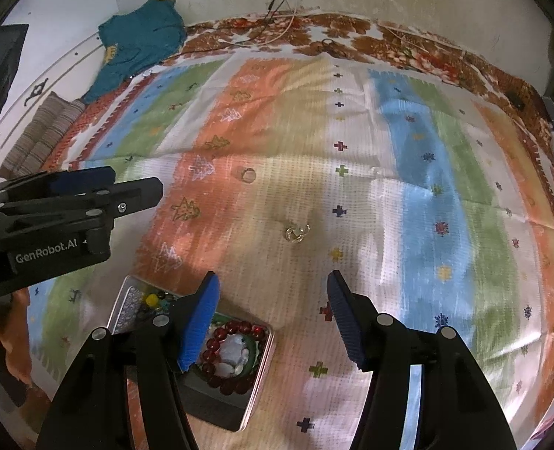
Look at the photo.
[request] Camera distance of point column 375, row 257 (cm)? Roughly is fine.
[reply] Depth: 22 cm.
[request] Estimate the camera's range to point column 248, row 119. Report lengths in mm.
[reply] Looks like 351 mm.
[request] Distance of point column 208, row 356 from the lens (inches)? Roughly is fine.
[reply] About 7 in from the camera.
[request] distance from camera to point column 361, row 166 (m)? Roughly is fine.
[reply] 0.28 m.
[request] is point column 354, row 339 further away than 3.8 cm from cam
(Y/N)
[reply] Y
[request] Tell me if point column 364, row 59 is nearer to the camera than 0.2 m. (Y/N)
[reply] N
